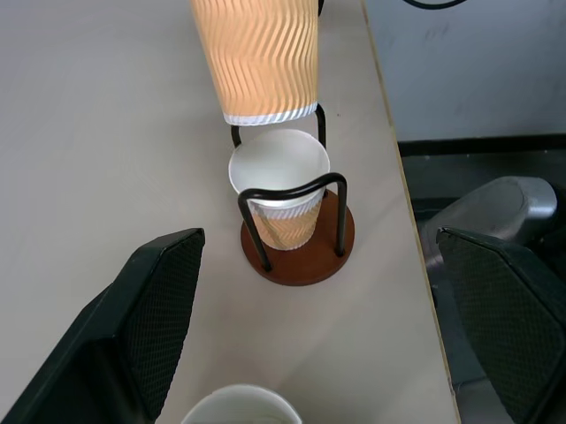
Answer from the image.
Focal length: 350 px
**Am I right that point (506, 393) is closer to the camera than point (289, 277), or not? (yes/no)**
yes

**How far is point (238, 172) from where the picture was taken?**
24.5 cm

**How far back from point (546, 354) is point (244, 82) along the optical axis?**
11.6 cm

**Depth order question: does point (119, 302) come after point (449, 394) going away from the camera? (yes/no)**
no

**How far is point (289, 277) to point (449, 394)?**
14.4 cm

